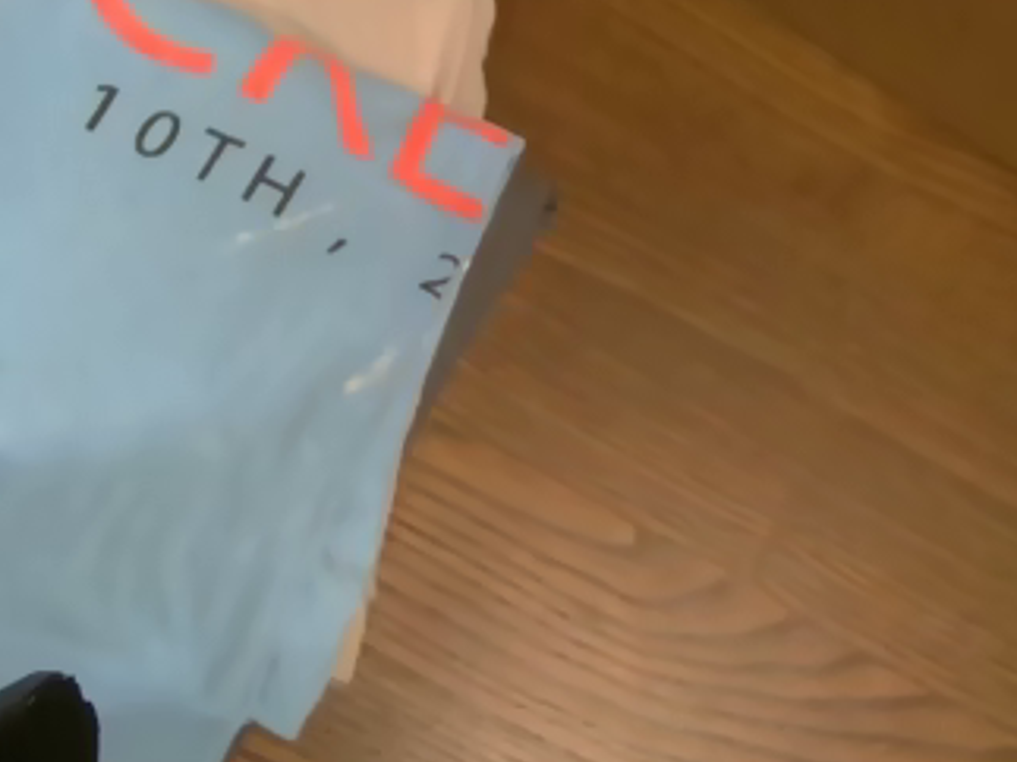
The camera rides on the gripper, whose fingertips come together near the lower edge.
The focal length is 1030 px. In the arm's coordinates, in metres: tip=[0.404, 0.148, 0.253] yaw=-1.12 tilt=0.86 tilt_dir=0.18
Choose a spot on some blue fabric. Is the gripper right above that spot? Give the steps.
Blue fabric: at (4, 363)
Where the gripper would land: (339, 749)
Offset right in the image ≈ -0.100 m
Offset up in the image ≈ 0.093 m
Image right, in the arm's axes = (cos(yaw), sin(yaw)) = (cos(-1.12), sin(-1.12)) = (0.436, -0.900)
Image up, in the arm's axes = (-sin(yaw), cos(yaw)) = (0.900, 0.436)
Move = offset right · image right + offset up · image up = -0.100 · (0.436, -0.900) + 0.093 · (0.900, 0.436) = (0.040, 0.131) m
New position = tip + move = (0.404, 0.148) + (0.040, 0.131) = (0.444, 0.279) m
Length of the move = √(0.040² + 0.131²) = 0.137 m
Lined up (within 0.02 m)? 0.137 ≥ 0.02, so no
